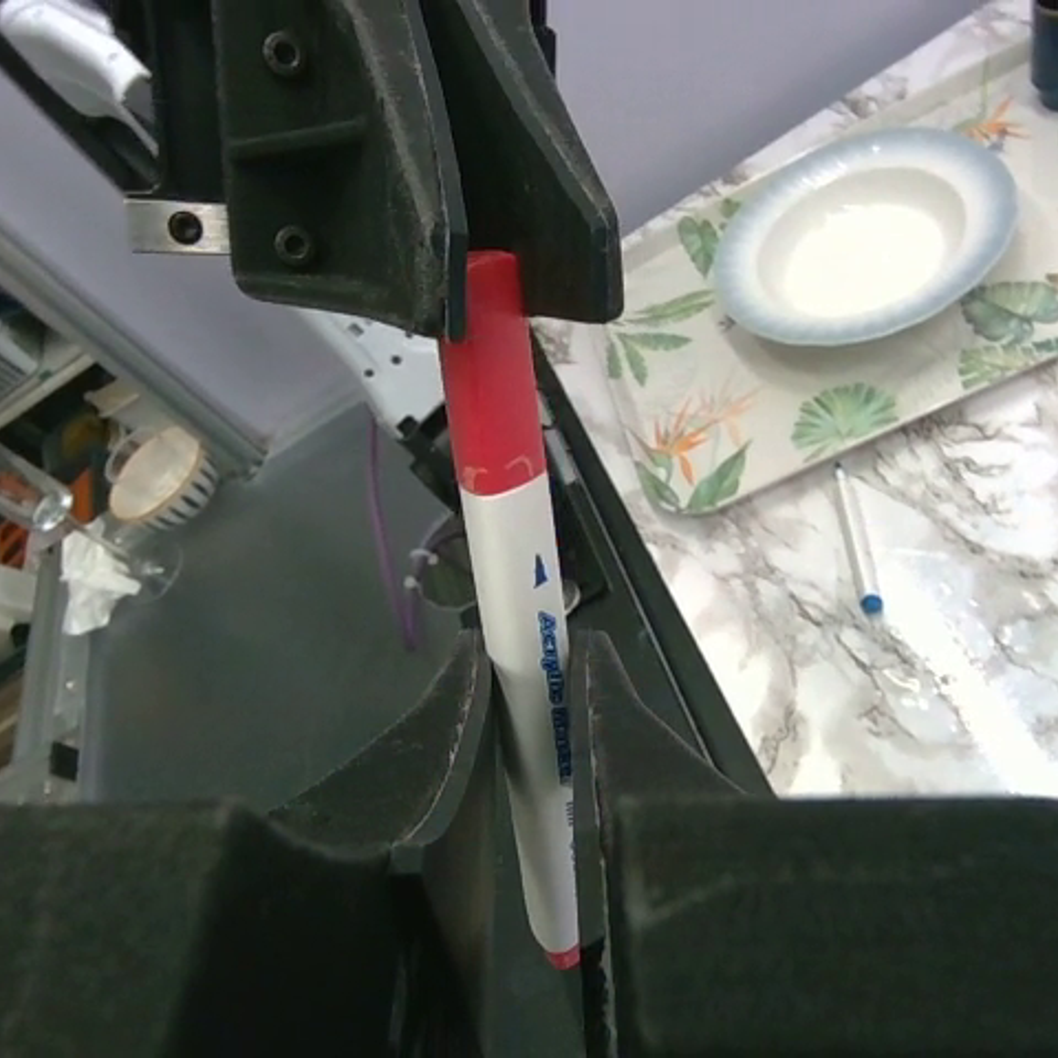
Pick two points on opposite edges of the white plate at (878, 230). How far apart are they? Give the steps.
True size ≈ 20.7 cm
Opposite edges: (725, 308), (1005, 168)
Apparent size = √((1005 - 725)² + (308 - 168)²) = 313 px
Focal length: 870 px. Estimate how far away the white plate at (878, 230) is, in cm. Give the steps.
Depth = focal length · true size / apparent size = 870 · 20.7 / 313 = 57.5 cm
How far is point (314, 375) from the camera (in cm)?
85.3
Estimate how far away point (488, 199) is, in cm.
10.7
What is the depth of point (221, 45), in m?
0.134
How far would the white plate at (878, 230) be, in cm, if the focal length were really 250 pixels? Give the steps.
Depth = focal length · true size / apparent size = 250 · 20.7 / 313 = 16.5 cm
